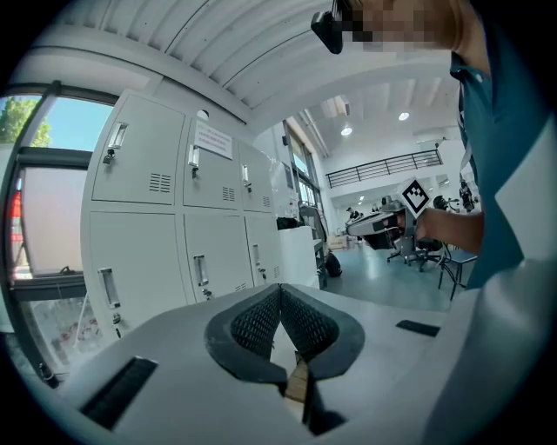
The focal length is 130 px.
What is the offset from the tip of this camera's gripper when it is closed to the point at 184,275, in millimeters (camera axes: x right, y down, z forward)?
(-328, 135, 259)

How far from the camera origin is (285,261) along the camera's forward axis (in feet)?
3.063

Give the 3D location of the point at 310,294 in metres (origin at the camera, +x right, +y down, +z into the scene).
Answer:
(0.024, 0.055, 0.089)

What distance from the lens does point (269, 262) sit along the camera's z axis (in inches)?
30.15

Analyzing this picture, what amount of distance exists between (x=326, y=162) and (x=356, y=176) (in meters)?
1.619

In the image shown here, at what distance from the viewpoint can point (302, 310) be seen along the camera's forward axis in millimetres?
80

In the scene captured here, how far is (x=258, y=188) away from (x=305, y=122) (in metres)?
5.286

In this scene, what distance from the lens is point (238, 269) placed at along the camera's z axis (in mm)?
572

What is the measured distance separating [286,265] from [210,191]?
70.9cm

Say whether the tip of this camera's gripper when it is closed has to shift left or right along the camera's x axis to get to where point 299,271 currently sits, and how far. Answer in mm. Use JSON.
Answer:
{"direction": "right", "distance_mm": 161}

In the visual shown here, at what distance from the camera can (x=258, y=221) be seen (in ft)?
2.480

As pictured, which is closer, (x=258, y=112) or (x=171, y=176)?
(x=171, y=176)

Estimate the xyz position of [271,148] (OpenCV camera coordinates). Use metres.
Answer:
(-0.129, -1.243, 2.078)

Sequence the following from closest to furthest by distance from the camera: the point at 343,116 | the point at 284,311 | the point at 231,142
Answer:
the point at 284,311, the point at 231,142, the point at 343,116

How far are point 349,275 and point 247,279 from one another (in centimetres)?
236.0

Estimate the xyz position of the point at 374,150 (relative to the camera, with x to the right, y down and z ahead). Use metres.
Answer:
(4.483, -3.274, 4.910)

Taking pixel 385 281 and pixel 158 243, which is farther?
pixel 385 281

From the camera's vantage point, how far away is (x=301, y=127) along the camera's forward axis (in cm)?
440.5

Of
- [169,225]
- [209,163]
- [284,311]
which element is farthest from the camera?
[209,163]

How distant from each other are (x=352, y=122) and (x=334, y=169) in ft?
7.744

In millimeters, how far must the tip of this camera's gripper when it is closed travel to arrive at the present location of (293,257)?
866

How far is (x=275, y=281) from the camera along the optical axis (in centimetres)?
78.3

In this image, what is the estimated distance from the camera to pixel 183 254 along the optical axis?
38.2 cm

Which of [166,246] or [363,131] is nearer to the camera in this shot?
[166,246]

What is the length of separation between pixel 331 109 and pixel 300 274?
5.831m

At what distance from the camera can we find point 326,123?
15.446 feet

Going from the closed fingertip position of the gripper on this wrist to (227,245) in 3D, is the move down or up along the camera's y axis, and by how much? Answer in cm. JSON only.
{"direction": "down", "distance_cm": 5.6}
